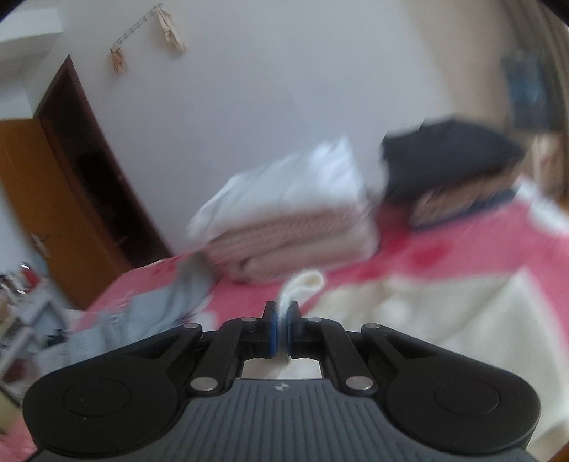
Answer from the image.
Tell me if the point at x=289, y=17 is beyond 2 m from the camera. no
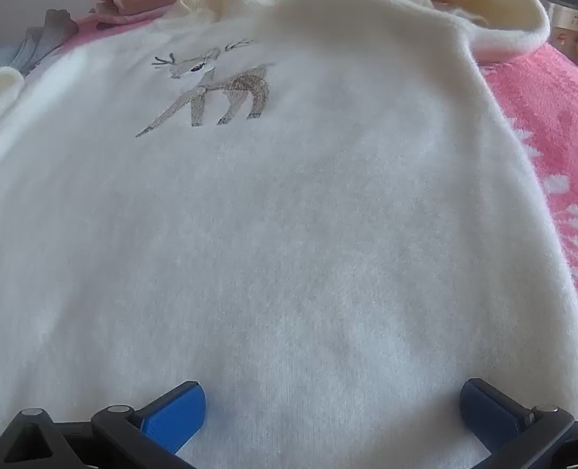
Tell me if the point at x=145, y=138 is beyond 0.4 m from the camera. no
